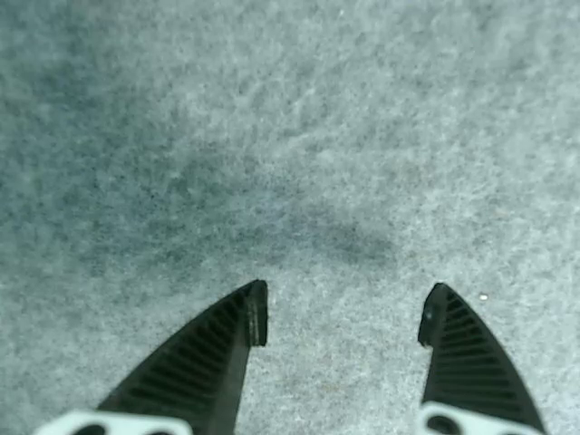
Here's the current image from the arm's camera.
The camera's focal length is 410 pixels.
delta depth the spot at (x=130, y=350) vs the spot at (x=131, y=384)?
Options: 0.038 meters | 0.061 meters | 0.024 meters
0.061 meters
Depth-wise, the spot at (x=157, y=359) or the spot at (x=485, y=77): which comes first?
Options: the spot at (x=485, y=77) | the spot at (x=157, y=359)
the spot at (x=157, y=359)
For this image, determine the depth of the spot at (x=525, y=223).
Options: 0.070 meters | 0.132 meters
0.132 meters
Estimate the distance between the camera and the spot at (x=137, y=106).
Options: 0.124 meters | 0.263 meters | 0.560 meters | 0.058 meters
0.124 meters
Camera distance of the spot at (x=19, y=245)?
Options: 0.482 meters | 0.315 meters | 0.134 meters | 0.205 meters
0.134 meters
